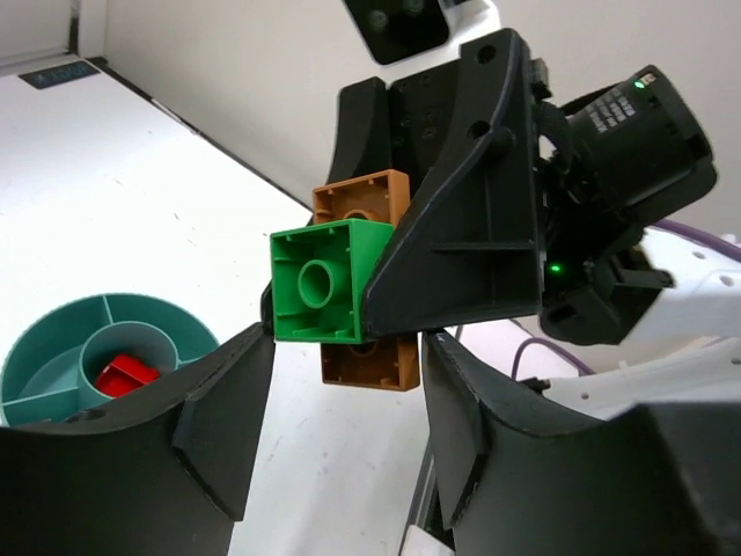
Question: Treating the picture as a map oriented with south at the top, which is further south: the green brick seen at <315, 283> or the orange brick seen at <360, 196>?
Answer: The orange brick.

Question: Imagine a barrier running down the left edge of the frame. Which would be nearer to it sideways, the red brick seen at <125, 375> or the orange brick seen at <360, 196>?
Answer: The red brick.

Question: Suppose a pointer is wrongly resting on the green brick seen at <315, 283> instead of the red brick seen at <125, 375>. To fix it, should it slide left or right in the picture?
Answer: Left.

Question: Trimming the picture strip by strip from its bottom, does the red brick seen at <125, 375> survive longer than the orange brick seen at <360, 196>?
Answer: No.

